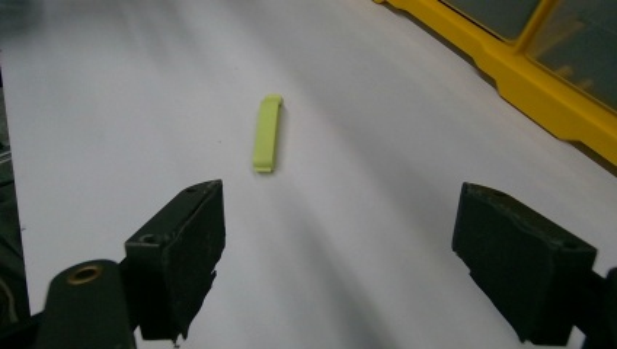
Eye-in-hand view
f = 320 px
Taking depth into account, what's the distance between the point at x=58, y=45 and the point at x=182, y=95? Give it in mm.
about 152 mm
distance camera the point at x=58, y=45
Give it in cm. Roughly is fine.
about 29 cm
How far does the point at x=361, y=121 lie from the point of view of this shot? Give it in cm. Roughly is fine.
about 22 cm
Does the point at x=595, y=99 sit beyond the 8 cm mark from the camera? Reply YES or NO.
YES
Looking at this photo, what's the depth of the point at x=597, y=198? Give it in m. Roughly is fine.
about 0.18 m
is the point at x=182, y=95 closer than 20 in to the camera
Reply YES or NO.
YES
